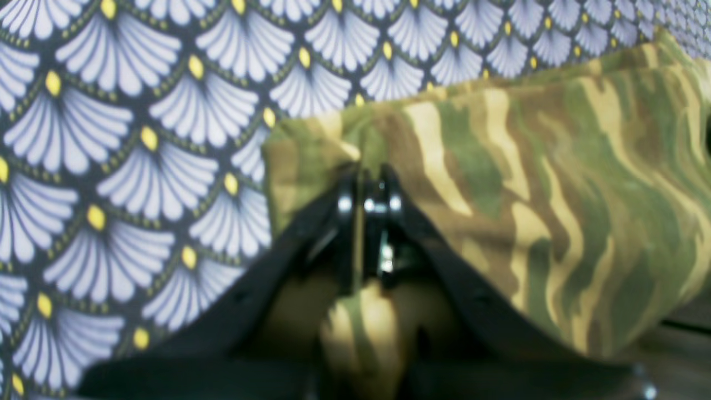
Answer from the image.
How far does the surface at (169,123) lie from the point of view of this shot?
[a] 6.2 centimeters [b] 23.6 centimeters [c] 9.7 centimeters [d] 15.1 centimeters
c
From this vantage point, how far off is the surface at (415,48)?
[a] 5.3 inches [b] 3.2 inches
a
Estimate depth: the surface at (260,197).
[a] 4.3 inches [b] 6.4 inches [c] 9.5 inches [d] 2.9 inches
a
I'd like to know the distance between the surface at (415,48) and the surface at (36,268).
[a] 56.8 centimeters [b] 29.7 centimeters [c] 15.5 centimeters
c
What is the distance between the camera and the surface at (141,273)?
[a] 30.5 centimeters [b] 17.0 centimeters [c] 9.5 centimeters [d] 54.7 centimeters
c
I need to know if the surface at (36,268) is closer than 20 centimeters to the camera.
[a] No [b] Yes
b
